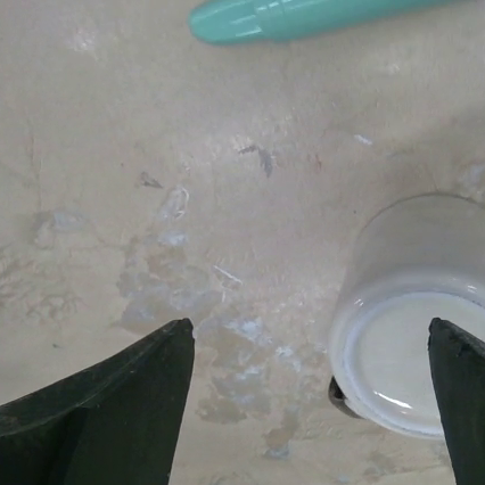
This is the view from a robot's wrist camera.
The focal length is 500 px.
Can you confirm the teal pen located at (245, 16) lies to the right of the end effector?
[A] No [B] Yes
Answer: A
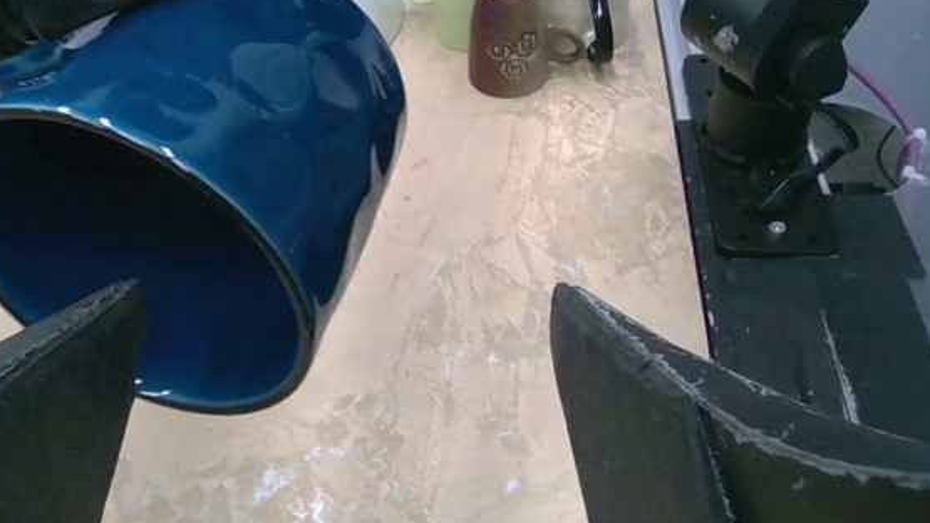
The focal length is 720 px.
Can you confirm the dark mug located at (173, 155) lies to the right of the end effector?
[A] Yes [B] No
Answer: B
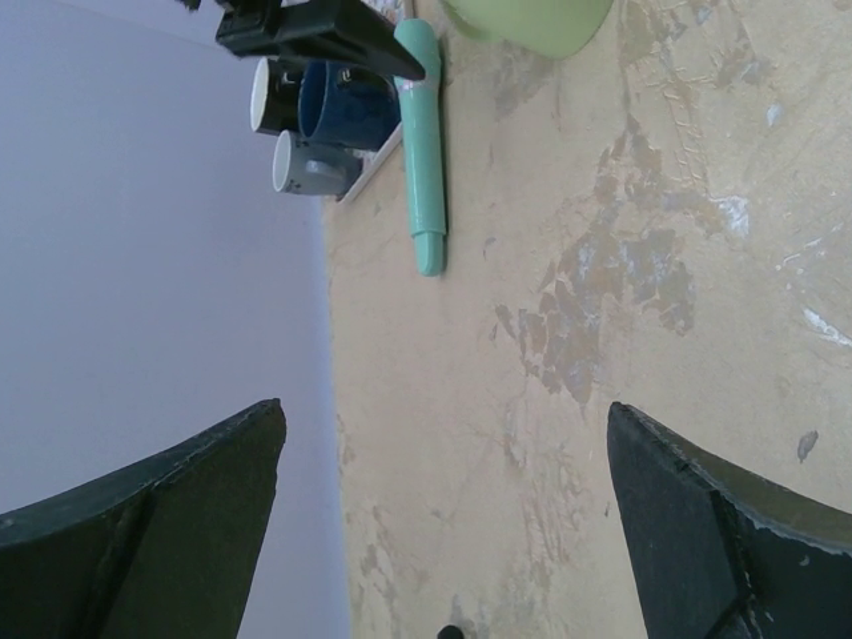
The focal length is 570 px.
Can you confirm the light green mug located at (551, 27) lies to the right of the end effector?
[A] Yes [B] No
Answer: A
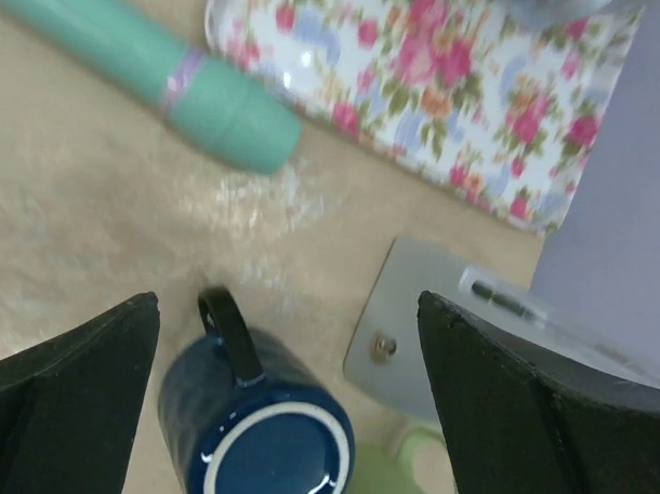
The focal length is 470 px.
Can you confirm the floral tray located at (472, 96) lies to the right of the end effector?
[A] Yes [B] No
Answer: A
